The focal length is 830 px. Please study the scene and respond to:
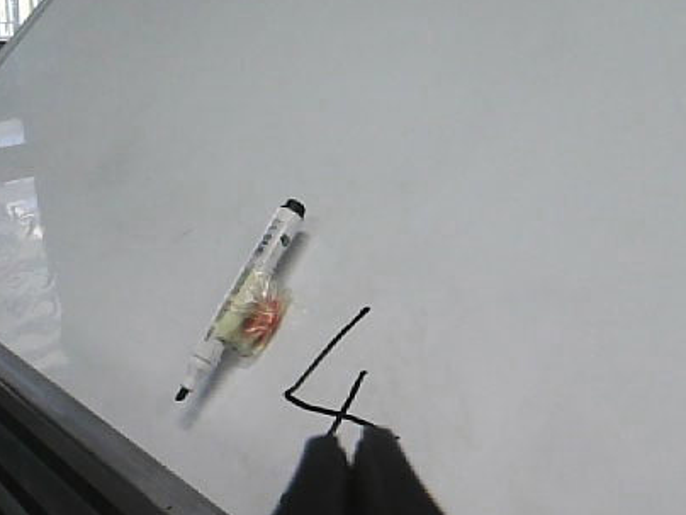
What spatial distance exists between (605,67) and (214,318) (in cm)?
25.1

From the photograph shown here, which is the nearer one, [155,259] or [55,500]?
[155,259]

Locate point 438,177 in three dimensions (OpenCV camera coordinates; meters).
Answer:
(0.054, -0.045, 0.465)

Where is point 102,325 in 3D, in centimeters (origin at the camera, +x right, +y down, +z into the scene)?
(-16.2, 4.6, 56.3)

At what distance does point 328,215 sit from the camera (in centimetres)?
49.6

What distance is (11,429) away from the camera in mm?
690

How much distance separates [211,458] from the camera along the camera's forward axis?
1.468ft

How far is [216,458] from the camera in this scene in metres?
0.446

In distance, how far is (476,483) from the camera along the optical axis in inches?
14.18

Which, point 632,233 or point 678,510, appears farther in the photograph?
point 632,233

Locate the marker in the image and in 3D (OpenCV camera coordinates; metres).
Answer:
(270, 245), at (-0.041, -0.007, 0.477)

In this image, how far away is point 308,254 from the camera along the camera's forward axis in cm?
48.9

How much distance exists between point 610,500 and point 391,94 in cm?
28.8

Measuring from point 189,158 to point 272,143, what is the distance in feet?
0.255

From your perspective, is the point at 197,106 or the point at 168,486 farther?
the point at 197,106

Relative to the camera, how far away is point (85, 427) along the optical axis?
51.2 centimetres

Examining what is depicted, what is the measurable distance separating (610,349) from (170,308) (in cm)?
28.4

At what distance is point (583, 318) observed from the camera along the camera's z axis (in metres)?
0.372
